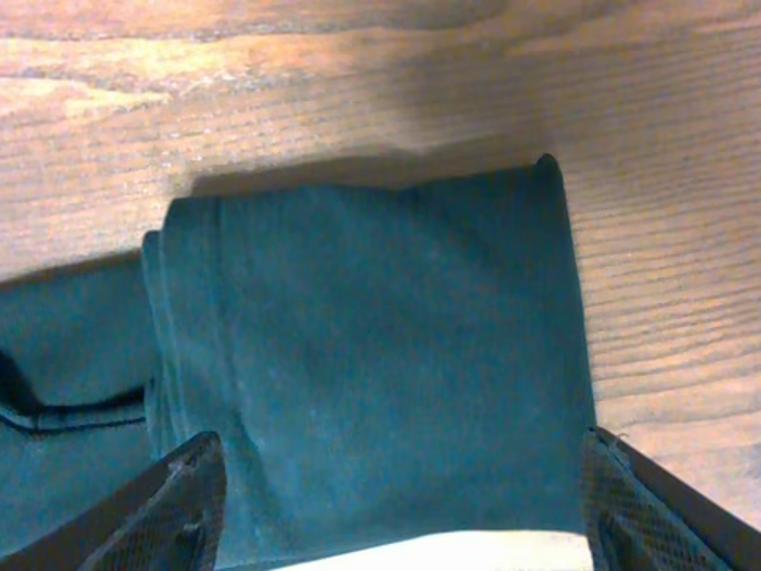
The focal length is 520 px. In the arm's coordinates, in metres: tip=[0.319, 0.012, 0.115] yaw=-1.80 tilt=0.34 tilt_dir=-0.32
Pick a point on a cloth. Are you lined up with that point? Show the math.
Cloth: at (341, 324)
Going straight down, the gripper lands at: (390, 350)
Gap right in the picture ≈ -0.019 m
Gap up in the picture ≈ 0.010 m
Picture right, in the arm's axes = (cos(yaw), sin(yaw)) = (cos(-1.80), sin(-1.80)) = (-0.227, -0.974)
Picture up, in the arm's axes = (-sin(yaw), cos(yaw)) = (0.974, -0.227)
Move = gap right × picture right + gap up × picture up = -0.019 × (-0.227, -0.974) + 0.010 × (0.974, -0.227) = (0.014, 0.016) m
New position = tip + move = (0.319, 0.012) + (0.014, 0.016) = (0.333, 0.028) m
Length of the move = √(0.014² + 0.016²) = 0.021 m
Lined up (within 0.02 m)? 0.021 ≥ 0.02, so no
